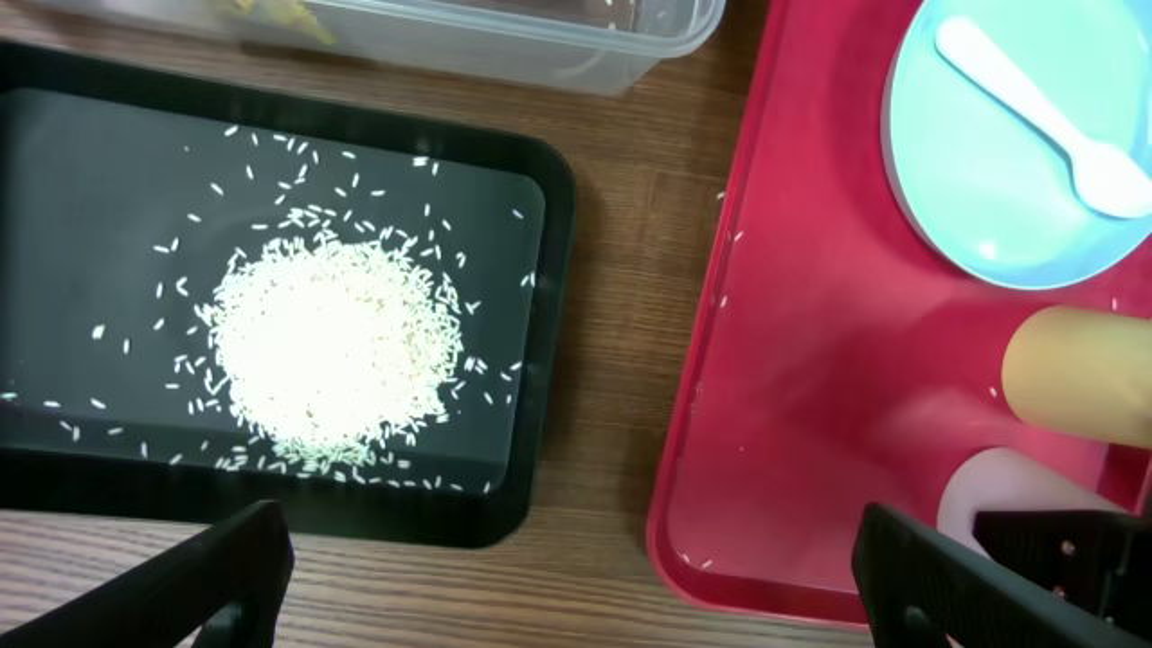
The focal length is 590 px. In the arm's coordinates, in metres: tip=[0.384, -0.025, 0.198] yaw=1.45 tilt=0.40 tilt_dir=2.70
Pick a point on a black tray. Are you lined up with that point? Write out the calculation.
Black tray: at (94, 114)
Where the gripper would land: (521, 359)
Error right in the image ≈ -0.192 m
Error up in the image ≈ 0.113 m
Image right, in the arm's axes = (cos(yaw), sin(yaw)) = (cos(1.45), sin(1.45)) = (0.121, 0.993)
Image up, in the arm's axes = (-sin(yaw), cos(yaw)) = (-0.993, 0.121)
Move = error right · image right + error up · image up = -0.192 · (0.121, 0.993) + 0.113 · (-0.993, 0.121) = (-0.135, -0.177) m
Target = tip + move = (0.384, -0.025) + (-0.135, -0.177) = (0.249, -0.202) m
Length of the move = √((-0.135)² + (-0.177)²) = 0.223 m
Lined up (within 0.02 m)? 0.223 ≥ 0.02, so no
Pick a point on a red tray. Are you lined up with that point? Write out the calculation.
Red tray: at (834, 414)
Where the gripper would land: (521, 359)
Error right in the image ≈ 0.174 m
Error up in the image ≈ -0.034 m
Image right, in the arm's axes = (cos(yaw), sin(yaw)) = (cos(1.45), sin(1.45)) = (0.121, 0.993)
Image up, in the arm's axes = (-sin(yaw), cos(yaw)) = (-0.993, 0.121)
Move = error right · image right + error up · image up = 0.174 · (0.121, 0.993) + (-0.034) · (-0.993, 0.121) = (0.055, 0.169) m
Target = tip + move = (0.384, -0.025) + (0.055, 0.169) = (0.439, 0.144) m
Length of the move = √(0.055² + 0.169²) = 0.178 m
Lined up (within 0.02 m)? 0.178 ≥ 0.02, so no
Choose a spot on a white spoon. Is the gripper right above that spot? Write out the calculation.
White spoon: at (1109, 180)
Where the gripper would land: (521, 359)
Error right in the image ≈ 0.328 m
Error up in the image ≈ 0.097 m
Image right, in the arm's axes = (cos(yaw), sin(yaw)) = (cos(1.45), sin(1.45)) = (0.121, 0.993)
Image up, in the arm's axes = (-sin(yaw), cos(yaw)) = (-0.993, 0.121)
Move = error right · image right + error up · image up = 0.328 · (0.121, 0.993) + 0.097 · (-0.993, 0.121) = (-0.057, 0.337) m
Target = tip + move = (0.384, -0.025) + (-0.057, 0.337) = (0.327, 0.312) m
Length of the move = √((-0.057)² + 0.337²) = 0.342 m
Lined up (within 0.02 m)? 0.342 ≥ 0.02, so no
